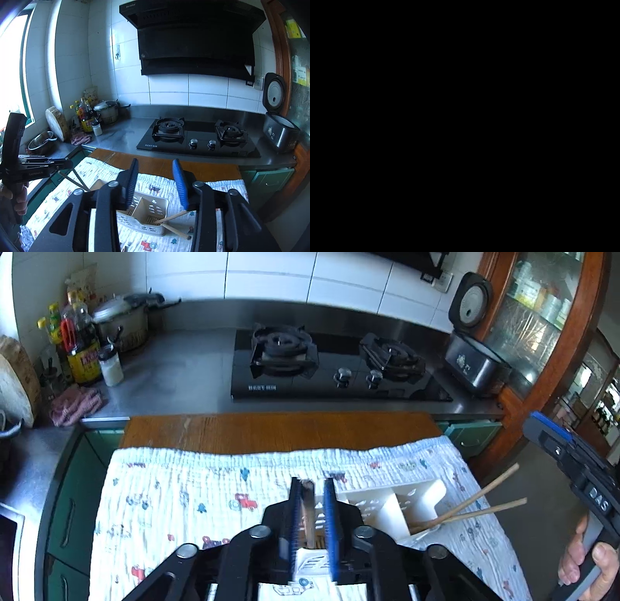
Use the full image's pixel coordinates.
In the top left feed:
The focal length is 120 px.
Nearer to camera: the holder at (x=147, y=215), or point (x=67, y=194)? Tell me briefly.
Pretty sure it's the holder at (x=147, y=215).
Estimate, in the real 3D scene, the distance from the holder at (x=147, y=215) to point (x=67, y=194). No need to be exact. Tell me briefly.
~14 inches
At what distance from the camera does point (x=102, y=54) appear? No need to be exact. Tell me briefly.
I'd say 36 inches.
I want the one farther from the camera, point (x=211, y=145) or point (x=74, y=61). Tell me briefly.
Point (x=74, y=61), it's more distant.
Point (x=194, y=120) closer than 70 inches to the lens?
yes
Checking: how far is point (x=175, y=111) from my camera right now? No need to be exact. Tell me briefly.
About 38 inches.
